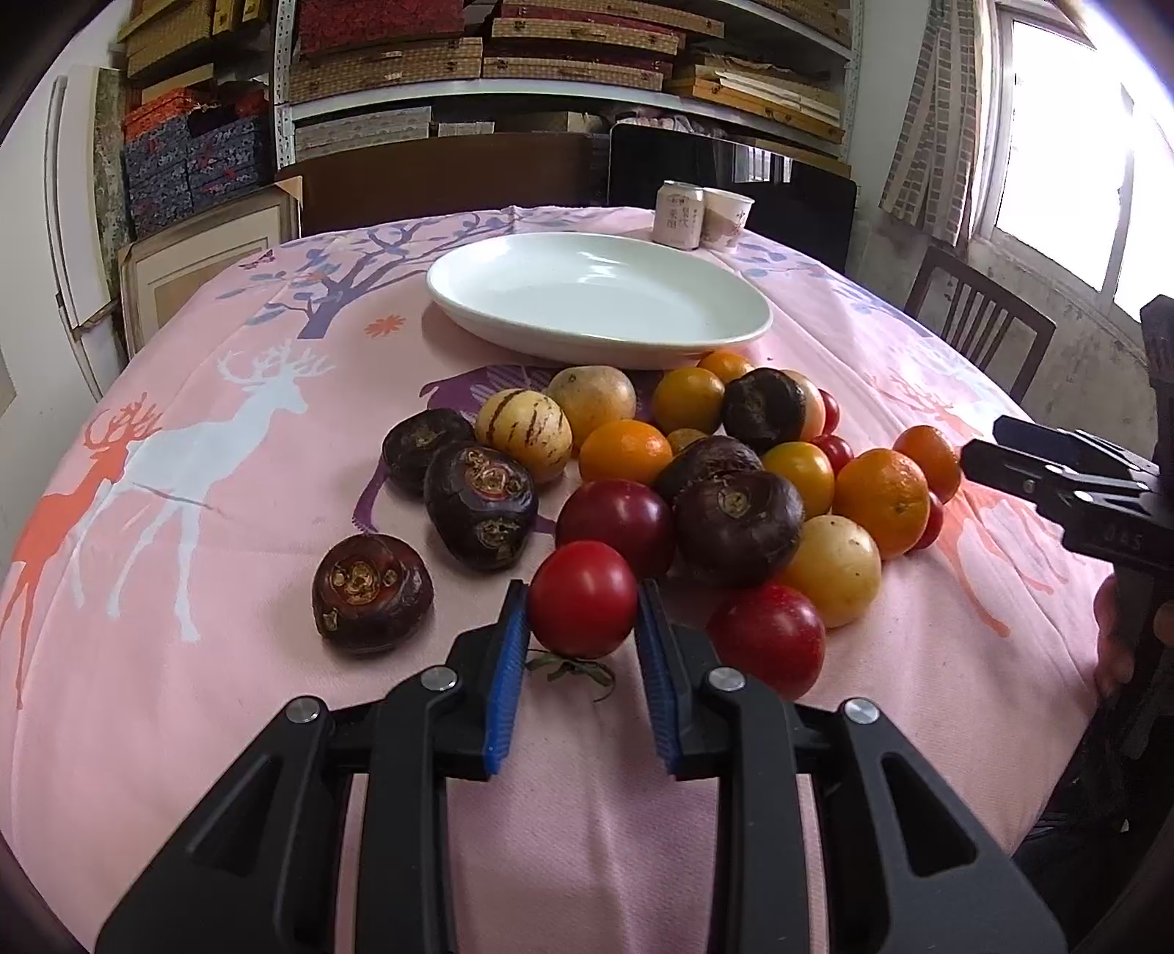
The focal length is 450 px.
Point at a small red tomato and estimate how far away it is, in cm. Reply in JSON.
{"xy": [583, 613], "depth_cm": 10.4}
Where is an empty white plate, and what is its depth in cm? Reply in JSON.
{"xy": [597, 309], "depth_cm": 32.6}
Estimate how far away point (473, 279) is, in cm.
32.9
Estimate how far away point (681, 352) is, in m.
0.229
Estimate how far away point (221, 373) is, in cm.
24.1
